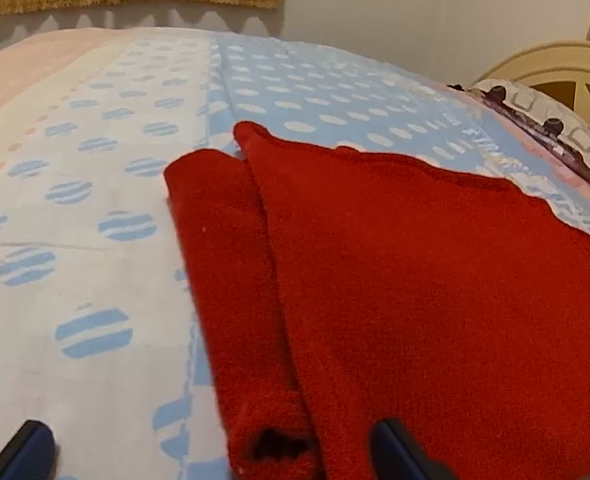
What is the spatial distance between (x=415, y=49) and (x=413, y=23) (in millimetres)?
148

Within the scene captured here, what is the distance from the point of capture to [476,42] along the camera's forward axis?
1461mm

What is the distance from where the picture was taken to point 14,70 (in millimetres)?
405

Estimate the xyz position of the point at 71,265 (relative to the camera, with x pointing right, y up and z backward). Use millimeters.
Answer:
(-95, -8, -141)

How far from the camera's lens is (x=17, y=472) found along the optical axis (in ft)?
0.191

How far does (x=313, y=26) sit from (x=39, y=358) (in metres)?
1.919

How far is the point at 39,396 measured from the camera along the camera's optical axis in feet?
0.296

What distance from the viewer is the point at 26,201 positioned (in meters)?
0.170

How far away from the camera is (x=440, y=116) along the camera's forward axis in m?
0.564

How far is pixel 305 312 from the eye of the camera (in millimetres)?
113

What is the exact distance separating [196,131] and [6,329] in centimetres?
21.0

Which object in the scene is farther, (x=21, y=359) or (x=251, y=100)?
(x=251, y=100)

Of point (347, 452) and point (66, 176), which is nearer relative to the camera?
point (347, 452)

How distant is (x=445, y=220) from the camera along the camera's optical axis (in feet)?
0.728

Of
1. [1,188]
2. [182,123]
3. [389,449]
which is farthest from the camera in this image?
[182,123]

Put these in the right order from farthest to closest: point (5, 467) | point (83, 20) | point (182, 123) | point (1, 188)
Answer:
point (83, 20), point (182, 123), point (1, 188), point (5, 467)

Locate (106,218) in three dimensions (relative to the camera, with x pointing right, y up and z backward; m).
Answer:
(-0.093, 0.013, -0.172)

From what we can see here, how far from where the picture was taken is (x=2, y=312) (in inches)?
4.34

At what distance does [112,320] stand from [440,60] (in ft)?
6.809

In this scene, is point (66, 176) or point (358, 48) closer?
point (66, 176)

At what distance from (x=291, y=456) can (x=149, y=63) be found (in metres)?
0.515

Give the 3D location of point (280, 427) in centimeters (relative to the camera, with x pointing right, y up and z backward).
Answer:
(-0.2, -4.7, -8.8)

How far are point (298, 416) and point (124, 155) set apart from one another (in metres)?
0.208
